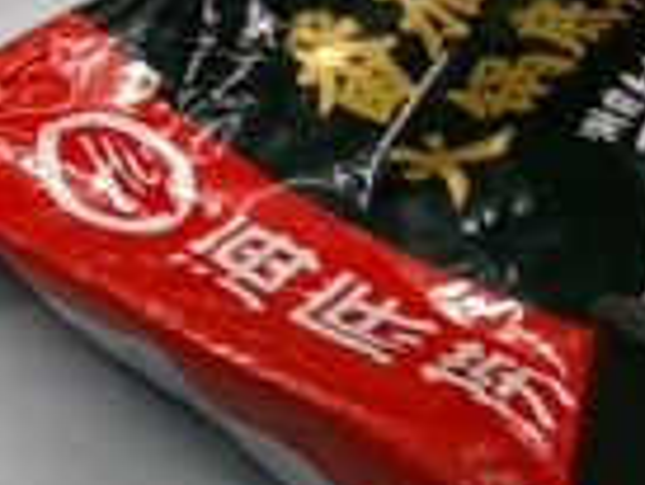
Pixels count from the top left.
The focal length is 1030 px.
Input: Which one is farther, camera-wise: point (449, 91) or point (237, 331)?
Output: point (449, 91)
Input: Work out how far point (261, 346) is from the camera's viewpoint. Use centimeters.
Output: 13.3
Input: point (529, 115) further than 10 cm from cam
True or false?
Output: true
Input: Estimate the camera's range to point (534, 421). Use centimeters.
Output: 13.4
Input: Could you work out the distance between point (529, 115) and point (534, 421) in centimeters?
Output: 6.1
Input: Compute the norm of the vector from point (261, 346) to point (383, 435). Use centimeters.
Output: 2.0
